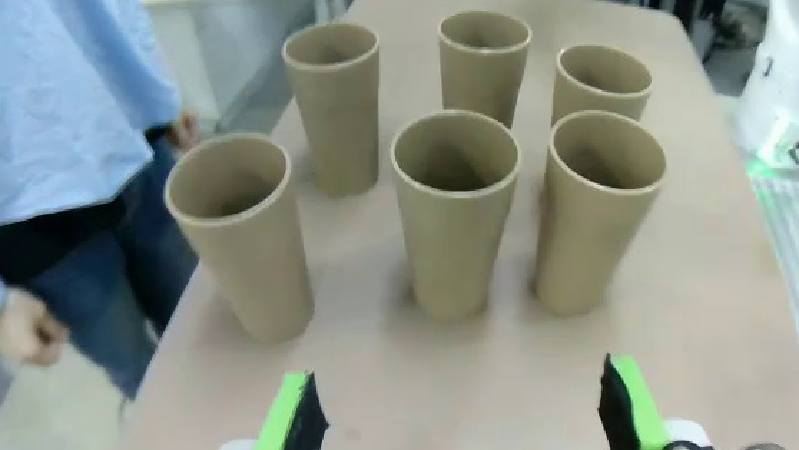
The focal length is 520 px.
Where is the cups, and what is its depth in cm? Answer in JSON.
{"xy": [453, 215], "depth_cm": 32.1}
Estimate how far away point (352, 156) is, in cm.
50.1
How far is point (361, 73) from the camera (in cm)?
43.5
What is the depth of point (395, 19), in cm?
81.6
